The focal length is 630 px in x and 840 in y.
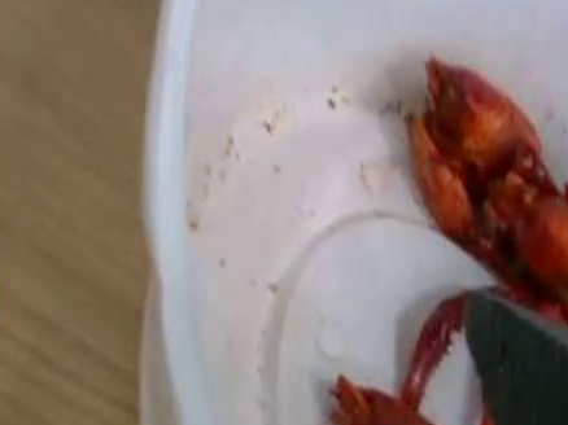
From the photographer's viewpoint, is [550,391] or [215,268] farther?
[215,268]

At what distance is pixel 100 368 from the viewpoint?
18.0cm

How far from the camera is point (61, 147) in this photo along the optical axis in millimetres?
203

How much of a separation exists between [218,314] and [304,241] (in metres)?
0.041

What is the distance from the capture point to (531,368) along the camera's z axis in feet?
0.372

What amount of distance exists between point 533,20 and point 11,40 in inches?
6.86

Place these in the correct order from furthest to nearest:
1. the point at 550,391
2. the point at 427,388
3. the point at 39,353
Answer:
the point at 427,388 → the point at 39,353 → the point at 550,391

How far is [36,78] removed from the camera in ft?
0.686

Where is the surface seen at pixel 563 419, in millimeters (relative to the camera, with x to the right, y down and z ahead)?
(43, 25, 104)

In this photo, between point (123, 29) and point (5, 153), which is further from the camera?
point (123, 29)

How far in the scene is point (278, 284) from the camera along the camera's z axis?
20.7 cm

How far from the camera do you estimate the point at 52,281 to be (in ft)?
0.603

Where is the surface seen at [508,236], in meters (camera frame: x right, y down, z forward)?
(0.076, 0.007, 0.232)

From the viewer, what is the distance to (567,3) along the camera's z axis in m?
0.225

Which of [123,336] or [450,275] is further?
[450,275]

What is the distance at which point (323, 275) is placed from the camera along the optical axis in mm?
216

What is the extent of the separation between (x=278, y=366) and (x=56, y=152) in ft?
0.293

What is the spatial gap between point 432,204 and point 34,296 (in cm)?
14.0

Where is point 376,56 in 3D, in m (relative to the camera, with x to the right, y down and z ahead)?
(0.030, -0.039, 0.229)

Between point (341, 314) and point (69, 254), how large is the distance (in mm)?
90

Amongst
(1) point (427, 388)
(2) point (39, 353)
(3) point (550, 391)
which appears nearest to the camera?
(3) point (550, 391)

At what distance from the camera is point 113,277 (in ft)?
0.634
